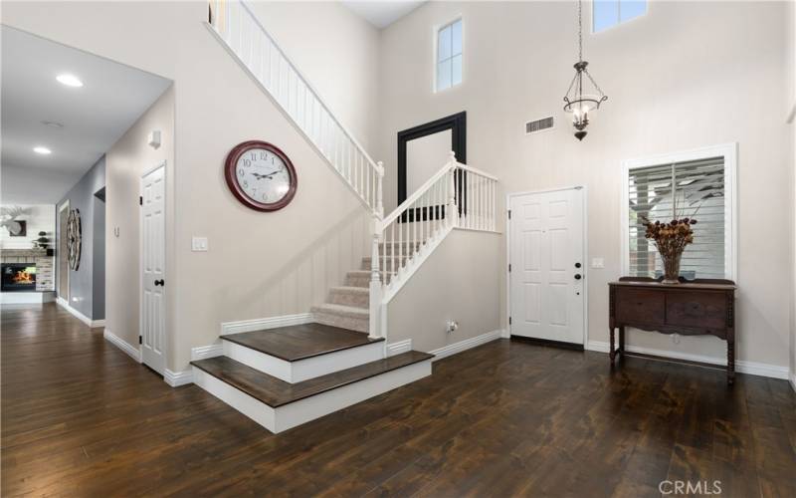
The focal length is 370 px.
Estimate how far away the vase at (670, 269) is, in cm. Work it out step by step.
Edge pixels: (671, 251), (671, 283)
Real size ~ 32.8 cm
Size in pixels = 283 - 251 = 32 px
Depth = focal length * real size / size in pixels = 370 * 32.8 / 32 = 379.2 cm
